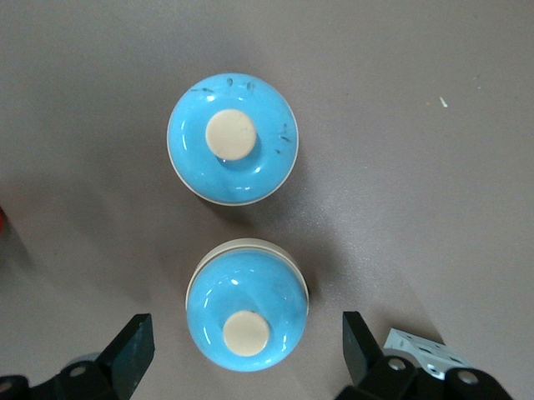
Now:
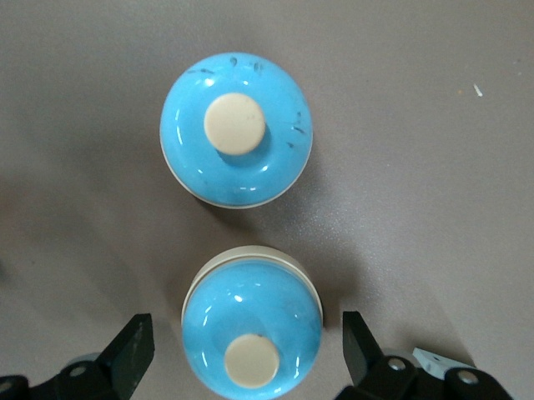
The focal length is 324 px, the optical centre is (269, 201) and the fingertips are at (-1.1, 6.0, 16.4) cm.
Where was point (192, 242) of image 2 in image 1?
[195, 234]
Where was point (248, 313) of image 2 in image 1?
[243, 294]
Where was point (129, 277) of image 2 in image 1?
[139, 265]
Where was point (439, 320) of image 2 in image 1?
[412, 303]
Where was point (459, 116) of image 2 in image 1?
[427, 124]
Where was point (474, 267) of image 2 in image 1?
[442, 256]
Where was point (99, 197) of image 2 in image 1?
[113, 196]
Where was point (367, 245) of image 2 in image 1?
[348, 237]
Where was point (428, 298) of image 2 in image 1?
[402, 284]
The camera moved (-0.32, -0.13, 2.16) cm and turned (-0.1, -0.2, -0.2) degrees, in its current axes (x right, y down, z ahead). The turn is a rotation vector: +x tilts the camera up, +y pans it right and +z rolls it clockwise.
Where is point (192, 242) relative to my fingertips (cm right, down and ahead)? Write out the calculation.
Match in image 1: (195, 234)
Lens distortion: small
With the camera's turn undone = (195, 234) rotated by (0.1, 0.2, 0.2) degrees = (196, 233)
Disparity in y = 233 - 242 = -9 px, too small to triangulate
Depth by eye: about 15.0 cm
Right of the camera = (x - centre x) * depth / focal length = (192 - 269) * 15.0 / 324 = -3.6 cm
Down from the camera = (y - centre y) * depth / focal length = (242 - 201) * 15.0 / 324 = 1.9 cm
Offset = (right, down, depth) - fingertips = (-3.6, 1.9, 15.0) - (-1.1, 6.0, 16.4) = (-2.5, -4.1, -1.4) cm
Between the fingers? no
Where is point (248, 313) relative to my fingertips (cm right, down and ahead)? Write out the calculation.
Match in image 1: (243, 294)
Lens distortion: small
With the camera's turn undone = (243, 294) rotated by (0.1, 0.2, 0.2) degrees = (244, 293)
Disparity in y = 293 - 313 = -20 px
Pixels from centre = 293 - 201 = 92 px
Depth = (focal length * move down - pixels from centre * move ahead) / disparity = (324 * (-0.13) - 92 * 2.16) / (-20) = (-42.12 - 198.72) / (-20) = -240.84 / (-20) = 12.0 cm
Right of the camera = (x - centre x) * depth / focal length = (248 - 269) * 12.0 / 324 = -0.8 cm
Down from the camera = (y - centre y) * depth / focal length = (313 - 201) * 12.0 / 324 = 4.1 cm
Offset = (right, down, depth) - fingertips = (-0.8, 4.1, 12.0) - (-1.1, 6.0, 16.4) = (0.3, -1.9, -4.4) cm
Between the fingers? no
